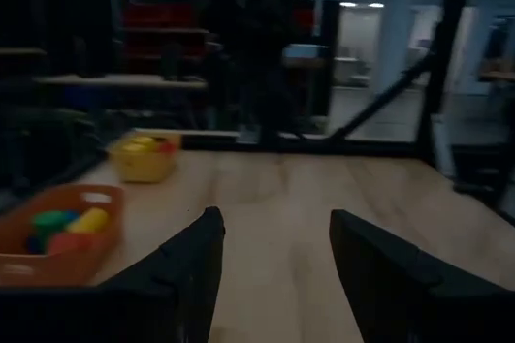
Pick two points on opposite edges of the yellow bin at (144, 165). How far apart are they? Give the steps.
Real size ≈ 12.1 cm
Edges: (109, 156), (176, 156)
Size in pixels = 176 − 109 = 67 px
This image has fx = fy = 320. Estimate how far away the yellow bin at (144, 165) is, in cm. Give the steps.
Distance from the camera = focal length × real size / size in pixels = 320 × 12.1 / 67 = 57.8 cm
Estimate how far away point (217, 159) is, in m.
0.701
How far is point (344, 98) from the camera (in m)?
4.047
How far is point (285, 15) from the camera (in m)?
0.391
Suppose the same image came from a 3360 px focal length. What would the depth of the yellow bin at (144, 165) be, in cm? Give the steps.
Distance from the camera = focal length × real size / size in pixels = 3360 × 12.1 / 67 = 606.8 cm
